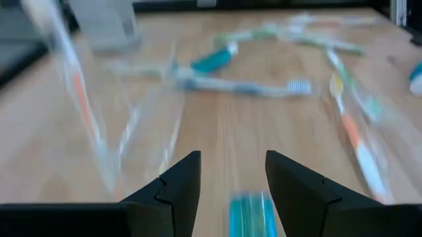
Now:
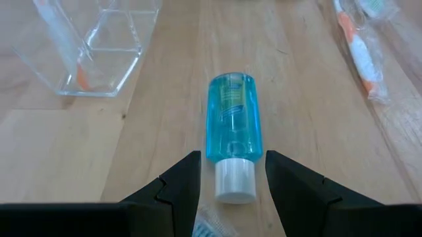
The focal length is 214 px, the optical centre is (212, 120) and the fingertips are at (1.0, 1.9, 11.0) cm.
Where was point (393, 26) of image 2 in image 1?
[395, 130]
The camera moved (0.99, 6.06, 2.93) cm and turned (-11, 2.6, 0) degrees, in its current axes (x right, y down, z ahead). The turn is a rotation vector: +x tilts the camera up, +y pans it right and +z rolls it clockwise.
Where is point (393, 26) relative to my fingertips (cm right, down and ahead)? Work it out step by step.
In image 1: (395, 130)
Lens distortion: small
Without the rotation = (395, 130) rotated by (11, -2.6, 0) degrees = (380, 89)
Disparity in y = 89 - 26 = 63 px
Pixels from centre = 89 - 120 = -31 px
Depth = (focal length * move down - pixels from centre * move ahead) / disparity = (214 * 6.06 - (-31) * 2.93) / 63 = (1296.84 - (-90.83)) / 63 = 1387.67 / 63 = 22.0 cm
Right of the camera ~ 18.8 cm
Down from the camera ~ -9.8 cm
Offset = (right, down, depth) - fingertips = (18.8, -9.8, 22.0) - (1.0, 1.9, 11.0) = (17.8, -11.7, 11.0) cm
Would the fingertips close on that exact spot? no
